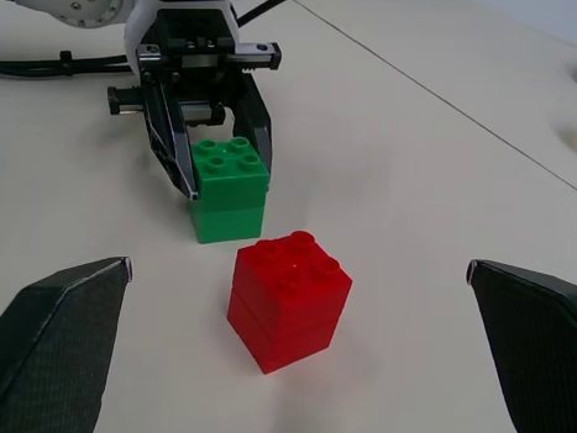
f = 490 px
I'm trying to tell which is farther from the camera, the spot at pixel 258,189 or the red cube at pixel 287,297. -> The spot at pixel 258,189.
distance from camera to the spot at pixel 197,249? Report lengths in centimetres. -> 23.0 cm.
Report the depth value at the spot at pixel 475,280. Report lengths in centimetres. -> 10.1 cm.
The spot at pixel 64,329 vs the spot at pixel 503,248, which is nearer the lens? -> The spot at pixel 64,329.
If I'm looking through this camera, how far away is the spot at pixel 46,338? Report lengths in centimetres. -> 6.3 cm.
